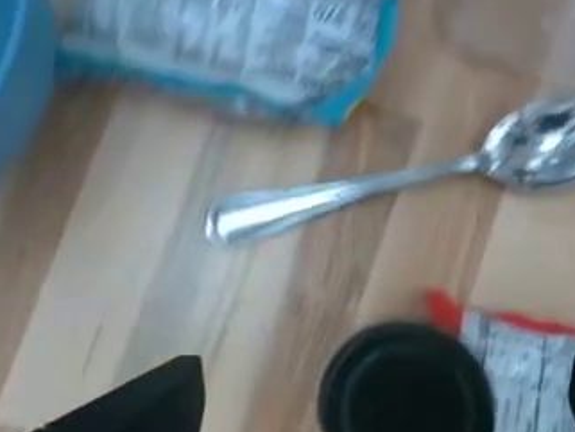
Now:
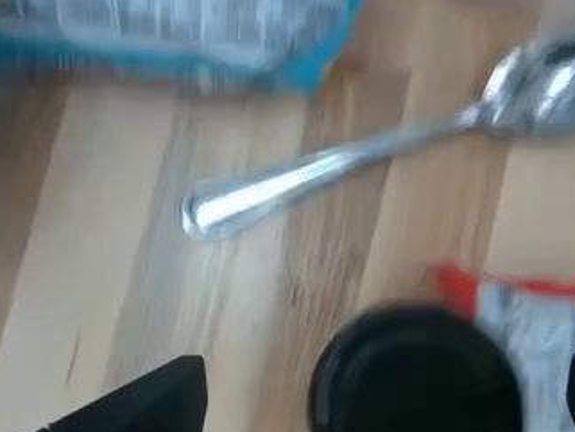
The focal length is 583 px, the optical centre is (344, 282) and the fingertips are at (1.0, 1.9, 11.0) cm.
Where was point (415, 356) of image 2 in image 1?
[408, 368]
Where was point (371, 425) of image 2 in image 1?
[368, 420]
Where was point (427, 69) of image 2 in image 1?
[437, 118]
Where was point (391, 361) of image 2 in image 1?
[390, 368]
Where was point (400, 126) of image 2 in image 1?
[408, 166]
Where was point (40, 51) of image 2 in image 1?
[95, 66]
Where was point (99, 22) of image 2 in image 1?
[155, 48]
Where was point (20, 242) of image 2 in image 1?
[55, 236]
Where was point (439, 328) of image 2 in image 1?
[431, 344]
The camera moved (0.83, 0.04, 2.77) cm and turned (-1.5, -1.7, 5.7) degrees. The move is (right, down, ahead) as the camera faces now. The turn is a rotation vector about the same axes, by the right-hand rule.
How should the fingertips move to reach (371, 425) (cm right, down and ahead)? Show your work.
Match in image 1: (368, 420)
Lens distortion: small
With the camera's turn undone = (368, 420) rotated by (1.5, 1.7, -5.7) degrees = (398, 400)
Parallax in x = 398 - 371 = 27 px
Pixels from centre = 398 - 344 = 54 px
Depth = (focal length × move right - pixels from centre × move ahead) / parallax = (583 × 0.83 - 54 × 2.77) / 27 = (483.89 - 149.58) / 27 = 334.31 / 27 = 12.4 cm
Right of the camera = (x - centre x) × depth / focal length = (371 - 344) × 12.4 / 583 = 0.6 cm
Down from the camera = (y - centre y) × depth / focal length = (425 - 282) × 12.4 / 583 = 3.0 cm
From the fingertips = (right, down, depth) - fingertips = (0.6, 3.0, 12.4) - (1.0, 1.9, 11.0) = (-0.4, 1.1, 1.4) cm
Between the fingers? maybe
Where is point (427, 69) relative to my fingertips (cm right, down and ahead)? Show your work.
Match in image 1: (437, 118)
Lens distortion: small, but the parallax is too slight for a reliable depth
Depth by eye ≈ 23.1 cm
Right of the camera = (x - centre x) × depth / focal length = (427 - 344) × 23.1 / 583 = 3.3 cm
Down from the camera = (y - centre y) × depth / focal length = (69 - 282) × 23.1 / 583 = -8.4 cm
From the fingertips = (right, down, depth) - fingertips = (3.3, -8.4, 23.1) - (1.0, 1.9, 11.0) = (2.3, -10.3, 12.1) cm
Between the fingers? no
